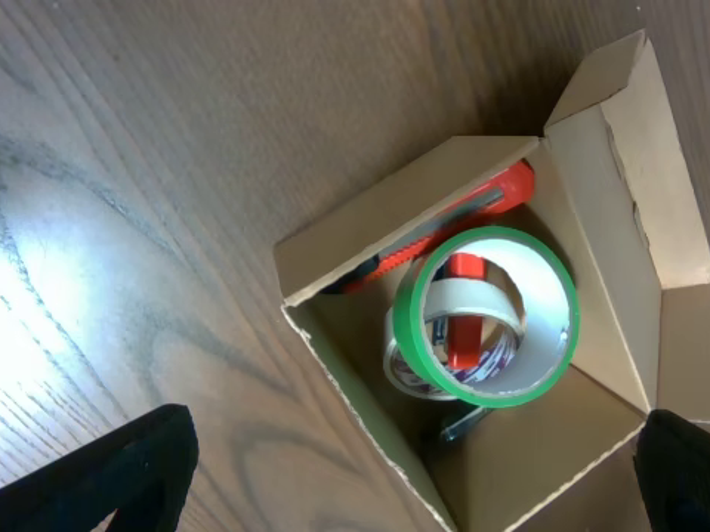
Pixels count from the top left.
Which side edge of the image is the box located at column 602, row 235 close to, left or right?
right

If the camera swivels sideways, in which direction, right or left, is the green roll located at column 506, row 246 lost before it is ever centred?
left

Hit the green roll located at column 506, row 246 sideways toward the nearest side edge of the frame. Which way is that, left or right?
right

